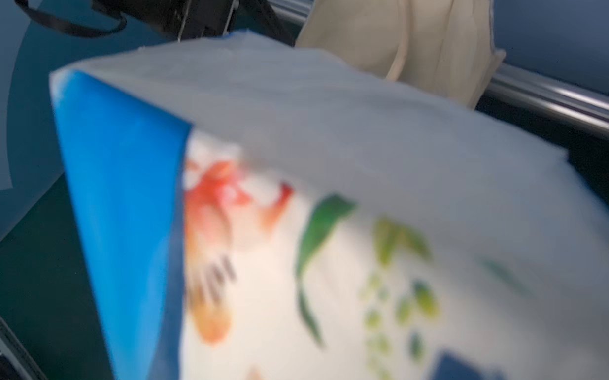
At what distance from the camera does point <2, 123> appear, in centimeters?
53.2 cm

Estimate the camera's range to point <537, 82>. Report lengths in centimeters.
47.5 cm

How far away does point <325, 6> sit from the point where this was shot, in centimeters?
36.5 cm

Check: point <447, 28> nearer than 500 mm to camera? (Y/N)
Y

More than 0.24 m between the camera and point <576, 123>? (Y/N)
Y

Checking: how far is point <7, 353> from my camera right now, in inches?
19.2 in

